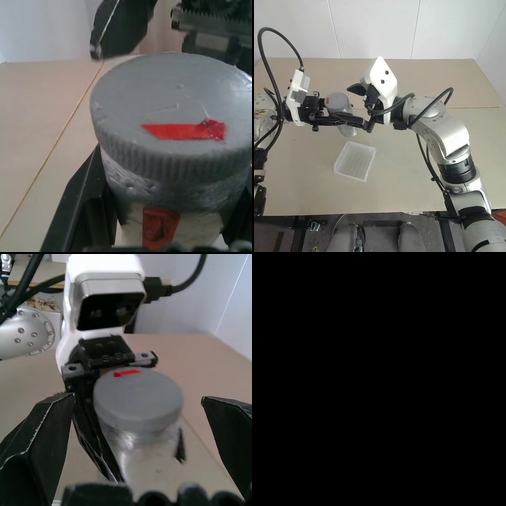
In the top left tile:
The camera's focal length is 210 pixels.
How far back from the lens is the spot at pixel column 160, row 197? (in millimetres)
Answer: The camera is 54 millimetres from the spot at pixel column 160, row 197.
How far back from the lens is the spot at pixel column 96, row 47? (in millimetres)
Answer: The camera is 71 millimetres from the spot at pixel column 96, row 47.
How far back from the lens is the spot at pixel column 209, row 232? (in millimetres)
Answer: The camera is 62 millimetres from the spot at pixel column 209, row 232.
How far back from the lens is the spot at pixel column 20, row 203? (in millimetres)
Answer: The camera is 283 millimetres from the spot at pixel column 20, row 203.
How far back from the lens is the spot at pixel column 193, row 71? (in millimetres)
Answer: The camera is 61 millimetres from the spot at pixel column 193, row 71.
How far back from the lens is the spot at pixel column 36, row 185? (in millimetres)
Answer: The camera is 303 millimetres from the spot at pixel column 36, row 185.
